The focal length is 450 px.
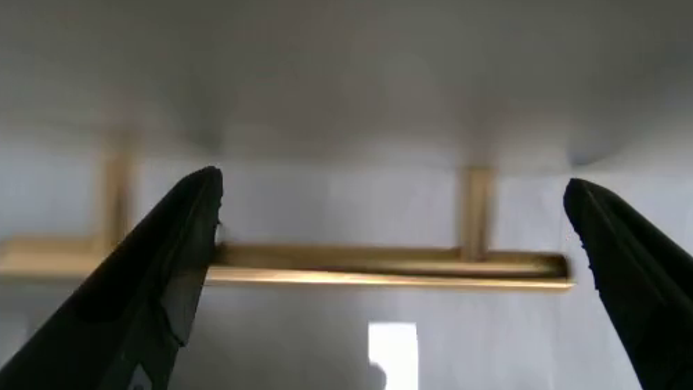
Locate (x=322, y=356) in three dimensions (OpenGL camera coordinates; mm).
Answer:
(-28, -192, -536)

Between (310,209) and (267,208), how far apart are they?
4.9 centimetres

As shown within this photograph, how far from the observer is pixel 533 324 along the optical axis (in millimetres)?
533

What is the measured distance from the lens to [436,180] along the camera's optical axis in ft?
1.71

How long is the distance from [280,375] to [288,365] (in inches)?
0.62

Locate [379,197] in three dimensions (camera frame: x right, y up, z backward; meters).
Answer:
(0.039, -0.002, -0.528)

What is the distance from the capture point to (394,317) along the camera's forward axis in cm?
53.2

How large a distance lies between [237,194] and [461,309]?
0.30 m

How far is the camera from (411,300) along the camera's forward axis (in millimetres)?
529

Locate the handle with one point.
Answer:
[338, 270]

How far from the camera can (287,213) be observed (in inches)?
20.75

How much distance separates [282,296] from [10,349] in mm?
320

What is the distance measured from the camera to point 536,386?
1.762 ft

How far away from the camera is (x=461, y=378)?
536mm

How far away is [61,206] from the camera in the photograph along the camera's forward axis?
0.52 metres
